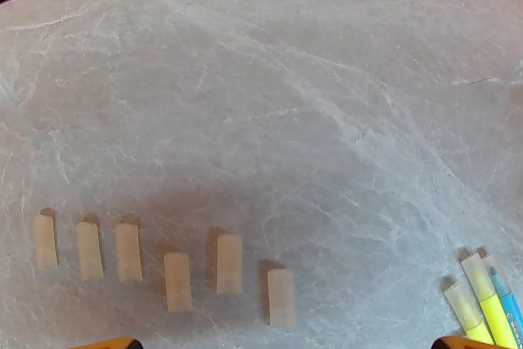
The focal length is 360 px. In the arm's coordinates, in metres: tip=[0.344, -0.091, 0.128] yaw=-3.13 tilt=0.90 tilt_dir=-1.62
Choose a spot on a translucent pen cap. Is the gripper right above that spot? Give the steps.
Translucent pen cap: at (476, 271)
Going straight down, the gripper lands at: (246, 338)
Offset right in the image ≈ 0.164 m
Offset up in the image ≈ 0.033 m
Image right, in the arm's axes = (cos(yaw), sin(yaw)) = (cos(-3.13), sin(-3.13)) = (-1.000, -0.012)
Image up, in the arm's axes = (-sin(yaw), cos(yaw)) = (0.012, -1.000)
Move = offset right × image right + offset up × image up = 0.164 × (-1.000, -0.012) + 0.033 × (0.012, -1.000) = (-0.164, -0.035) m
Goal = tip + move = (0.344, -0.091) + (-0.164, -0.035) = (0.180, -0.126) m
Length of the move = √((-0.164)² + (-0.035)²) = 0.168 m
Lined up (within 0.02 m)? 0.168 ≥ 0.02, so no
